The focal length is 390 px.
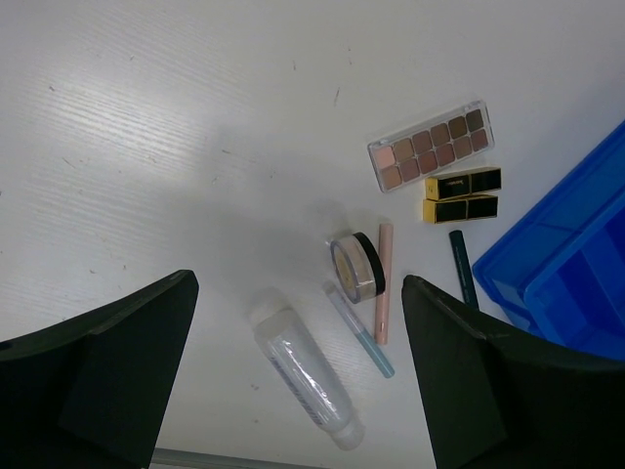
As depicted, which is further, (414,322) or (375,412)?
(375,412)

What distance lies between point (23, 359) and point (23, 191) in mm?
306

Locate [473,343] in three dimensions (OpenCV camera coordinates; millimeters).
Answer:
(36, 24, 86)

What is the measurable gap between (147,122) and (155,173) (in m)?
0.042

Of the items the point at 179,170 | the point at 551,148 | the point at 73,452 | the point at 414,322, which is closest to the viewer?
the point at 73,452

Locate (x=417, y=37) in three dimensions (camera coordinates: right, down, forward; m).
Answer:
(0.099, -0.188, 0.358)

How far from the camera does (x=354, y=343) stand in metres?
0.408

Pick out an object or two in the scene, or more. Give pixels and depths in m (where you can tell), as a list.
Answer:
- light blue pencil (360, 331): 0.401 m
- clear tube (304, 366)
- pink pencil (383, 319): 0.406 m
- dark pencil (461, 267): 0.415 m
- eyeshadow palette (430, 146): 0.380 m
- round compact (356, 267): 0.331 m

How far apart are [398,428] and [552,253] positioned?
0.259 meters

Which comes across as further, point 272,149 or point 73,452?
point 272,149

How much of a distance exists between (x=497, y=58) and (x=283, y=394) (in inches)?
16.02

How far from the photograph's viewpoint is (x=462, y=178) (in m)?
0.377

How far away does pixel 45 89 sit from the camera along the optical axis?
0.293 m

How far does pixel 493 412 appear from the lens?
0.250 feet

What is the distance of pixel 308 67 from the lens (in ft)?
1.112

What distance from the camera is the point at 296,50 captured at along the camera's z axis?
33.3 cm

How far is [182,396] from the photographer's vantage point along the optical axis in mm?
371

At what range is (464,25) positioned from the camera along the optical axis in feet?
1.205
